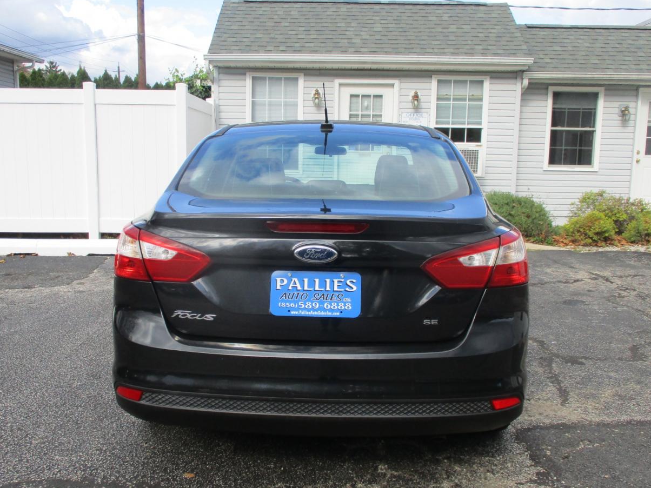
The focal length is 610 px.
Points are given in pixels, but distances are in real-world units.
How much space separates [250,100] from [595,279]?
685 centimetres

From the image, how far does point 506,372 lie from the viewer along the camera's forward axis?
7.71 ft

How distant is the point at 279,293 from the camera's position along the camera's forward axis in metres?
2.28

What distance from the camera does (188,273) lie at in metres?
2.31

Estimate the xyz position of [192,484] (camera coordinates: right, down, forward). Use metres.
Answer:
(-0.56, 1.01, 2.51)

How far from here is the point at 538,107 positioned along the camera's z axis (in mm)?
11823

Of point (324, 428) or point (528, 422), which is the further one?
point (528, 422)

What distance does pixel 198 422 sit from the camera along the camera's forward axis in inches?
91.7

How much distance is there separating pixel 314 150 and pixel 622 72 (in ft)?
34.7

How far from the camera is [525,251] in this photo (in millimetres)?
2454

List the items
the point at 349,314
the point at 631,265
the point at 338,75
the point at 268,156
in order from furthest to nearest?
1. the point at 338,75
2. the point at 631,265
3. the point at 268,156
4. the point at 349,314

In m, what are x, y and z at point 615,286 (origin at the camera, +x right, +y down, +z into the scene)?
(3.25, 0.48, 6.83)

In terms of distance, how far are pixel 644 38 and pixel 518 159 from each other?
3794 mm

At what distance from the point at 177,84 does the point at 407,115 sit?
4.40 meters

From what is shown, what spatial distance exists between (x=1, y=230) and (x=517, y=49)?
9162 millimetres

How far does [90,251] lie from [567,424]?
6660mm

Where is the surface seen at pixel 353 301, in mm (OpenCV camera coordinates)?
(106, 217, 2265)

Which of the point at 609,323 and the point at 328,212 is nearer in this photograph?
the point at 328,212

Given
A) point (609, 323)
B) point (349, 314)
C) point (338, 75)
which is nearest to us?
point (349, 314)

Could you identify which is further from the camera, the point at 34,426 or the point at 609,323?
the point at 609,323

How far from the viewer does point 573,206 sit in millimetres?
11747

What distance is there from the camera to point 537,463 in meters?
2.73

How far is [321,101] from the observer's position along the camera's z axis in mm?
10935
